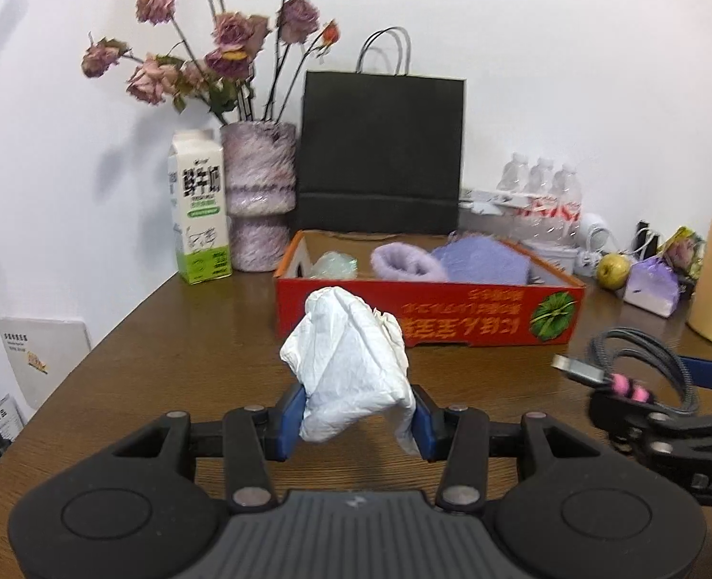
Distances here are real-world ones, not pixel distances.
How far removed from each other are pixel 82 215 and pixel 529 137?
3.151 ft

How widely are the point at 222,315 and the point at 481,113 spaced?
579 millimetres

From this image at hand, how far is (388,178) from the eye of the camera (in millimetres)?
529

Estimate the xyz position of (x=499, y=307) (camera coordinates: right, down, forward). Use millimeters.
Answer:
(141, 17, 333)

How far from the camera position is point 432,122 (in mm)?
496

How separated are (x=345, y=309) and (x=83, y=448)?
222 millimetres

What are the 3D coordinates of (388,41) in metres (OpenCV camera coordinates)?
(0.059, -0.460, 0.544)

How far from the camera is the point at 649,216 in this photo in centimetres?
67.7

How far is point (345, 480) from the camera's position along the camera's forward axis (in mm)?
192

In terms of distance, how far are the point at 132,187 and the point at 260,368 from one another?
54.9cm

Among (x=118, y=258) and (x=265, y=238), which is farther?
(x=118, y=258)

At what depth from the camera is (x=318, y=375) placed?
138mm

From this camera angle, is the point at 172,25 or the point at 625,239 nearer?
the point at 172,25

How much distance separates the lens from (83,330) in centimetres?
68.8

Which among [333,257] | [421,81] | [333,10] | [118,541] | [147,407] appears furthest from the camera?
[333,10]

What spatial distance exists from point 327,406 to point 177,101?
1.593 ft

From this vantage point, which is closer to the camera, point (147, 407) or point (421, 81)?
point (147, 407)

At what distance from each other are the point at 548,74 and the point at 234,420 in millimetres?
808

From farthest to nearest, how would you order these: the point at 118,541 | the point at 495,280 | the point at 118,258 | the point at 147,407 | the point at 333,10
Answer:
the point at 118,258 → the point at 333,10 → the point at 495,280 → the point at 147,407 → the point at 118,541

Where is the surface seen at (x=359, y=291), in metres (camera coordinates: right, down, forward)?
(0.003, 0.002, 0.319)

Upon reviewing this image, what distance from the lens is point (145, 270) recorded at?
661mm

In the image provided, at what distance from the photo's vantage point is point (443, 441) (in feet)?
0.314

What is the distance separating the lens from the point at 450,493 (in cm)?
5.9
